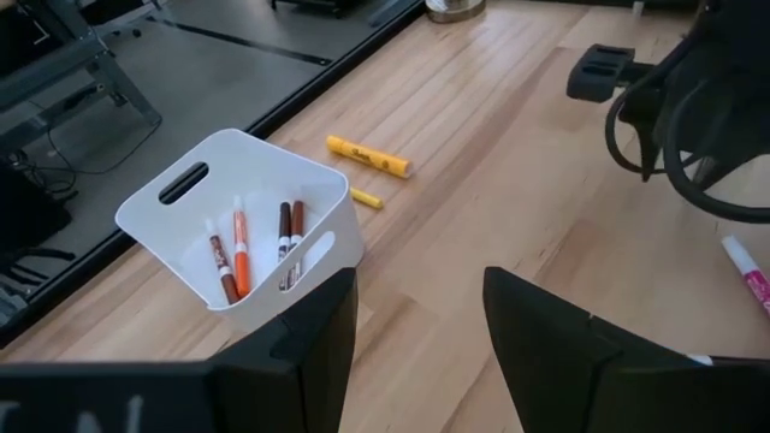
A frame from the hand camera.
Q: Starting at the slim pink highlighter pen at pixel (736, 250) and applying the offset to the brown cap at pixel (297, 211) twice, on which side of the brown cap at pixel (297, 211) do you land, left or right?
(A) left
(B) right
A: A
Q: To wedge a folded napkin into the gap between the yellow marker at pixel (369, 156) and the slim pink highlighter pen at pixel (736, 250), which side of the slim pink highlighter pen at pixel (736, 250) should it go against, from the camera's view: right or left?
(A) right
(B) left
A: B
